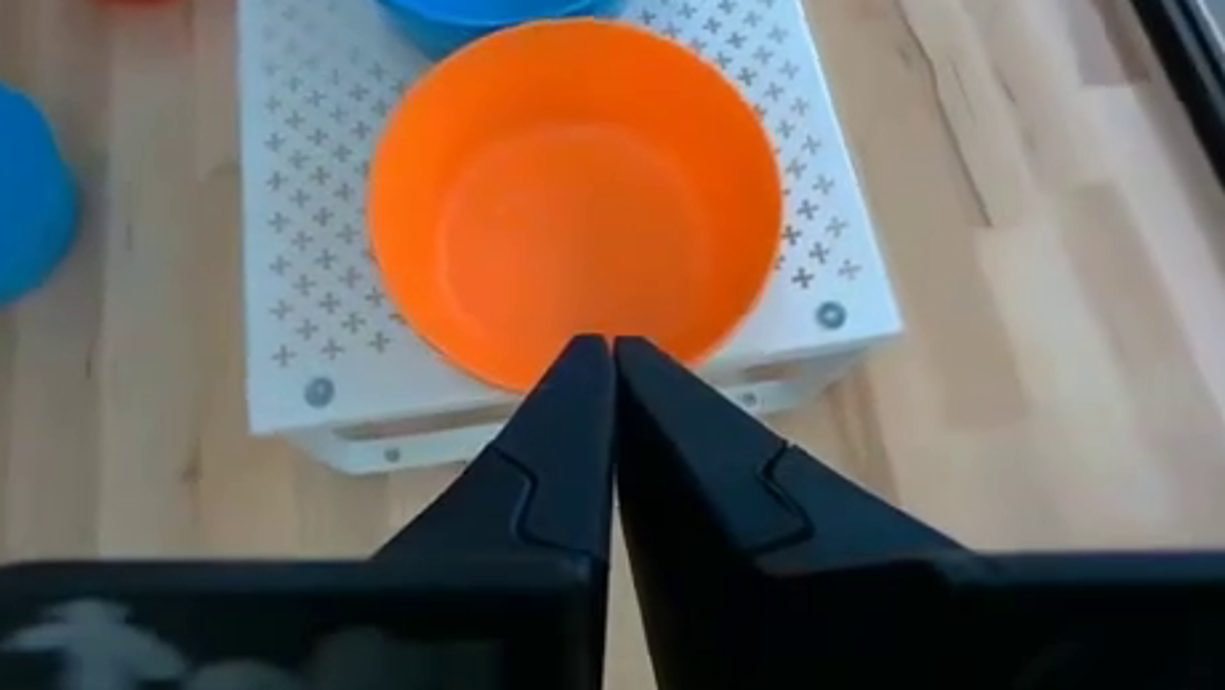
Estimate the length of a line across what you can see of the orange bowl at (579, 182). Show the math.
True span ≈ 11.5 cm
Edge pixels: (372, 233), (774, 165)
Apparent span = √((774 - 372)² + (233 - 165)²) = 408 px
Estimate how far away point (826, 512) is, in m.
0.06
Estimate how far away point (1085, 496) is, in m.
0.39
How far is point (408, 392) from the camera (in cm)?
28.2
